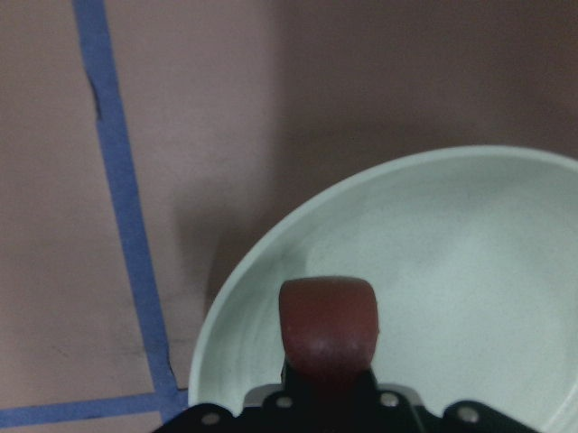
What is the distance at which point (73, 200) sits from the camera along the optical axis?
0.153 m

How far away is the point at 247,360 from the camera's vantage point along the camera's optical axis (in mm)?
171

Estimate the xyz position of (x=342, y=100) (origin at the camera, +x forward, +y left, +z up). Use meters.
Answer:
(0.149, -0.018, 0.041)

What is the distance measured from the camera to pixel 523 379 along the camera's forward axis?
0.188m

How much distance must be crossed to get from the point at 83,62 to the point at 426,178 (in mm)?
123

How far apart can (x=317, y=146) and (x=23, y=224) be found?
0.370 ft

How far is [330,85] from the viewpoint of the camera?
5.78 inches

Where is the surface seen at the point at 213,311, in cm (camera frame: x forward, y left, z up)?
(14.1, 2.7, -3.2)

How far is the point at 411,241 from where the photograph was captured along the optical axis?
0.540ft

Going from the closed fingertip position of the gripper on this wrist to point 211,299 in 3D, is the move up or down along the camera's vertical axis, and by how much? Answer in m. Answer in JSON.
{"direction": "up", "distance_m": 0.025}

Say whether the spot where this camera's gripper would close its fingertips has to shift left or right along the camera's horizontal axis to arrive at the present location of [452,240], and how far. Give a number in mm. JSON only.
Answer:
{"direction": "right", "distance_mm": 52}

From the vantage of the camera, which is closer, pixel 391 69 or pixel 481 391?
pixel 391 69

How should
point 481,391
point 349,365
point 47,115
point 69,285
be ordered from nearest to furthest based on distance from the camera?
point 349,365 → point 47,115 → point 69,285 → point 481,391

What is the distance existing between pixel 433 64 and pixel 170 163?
100mm

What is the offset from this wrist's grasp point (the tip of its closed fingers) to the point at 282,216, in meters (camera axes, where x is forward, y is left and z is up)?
(0.000, 0.016, 0.058)

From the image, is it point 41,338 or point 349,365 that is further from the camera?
point 41,338

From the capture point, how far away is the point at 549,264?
171mm

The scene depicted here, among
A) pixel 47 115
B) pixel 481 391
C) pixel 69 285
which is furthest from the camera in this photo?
pixel 481 391

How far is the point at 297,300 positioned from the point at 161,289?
66 millimetres

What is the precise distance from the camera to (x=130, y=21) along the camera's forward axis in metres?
0.136

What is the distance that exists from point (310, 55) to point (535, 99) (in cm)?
8.5

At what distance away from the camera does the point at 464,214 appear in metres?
0.162

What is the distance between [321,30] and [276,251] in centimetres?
7.7

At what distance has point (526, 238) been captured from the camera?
16.7 cm

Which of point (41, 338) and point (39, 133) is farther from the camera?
point (41, 338)

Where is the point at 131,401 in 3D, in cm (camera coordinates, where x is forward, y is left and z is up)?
(18.3, 7.1, -8.2)

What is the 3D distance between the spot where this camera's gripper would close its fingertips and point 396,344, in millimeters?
38
